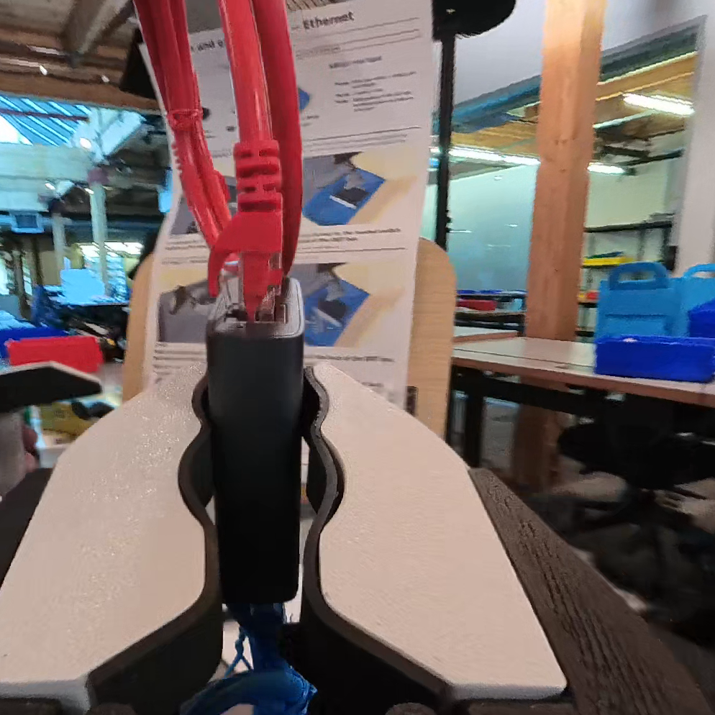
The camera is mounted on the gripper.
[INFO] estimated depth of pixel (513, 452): 315.0 centimeters
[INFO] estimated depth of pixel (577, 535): 229.4 centimeters
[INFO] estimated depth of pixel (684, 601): 185.2 centimeters
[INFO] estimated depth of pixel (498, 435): 376.0 centimeters
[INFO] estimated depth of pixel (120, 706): 5.4 centimeters
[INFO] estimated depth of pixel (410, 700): 6.3 centimeters
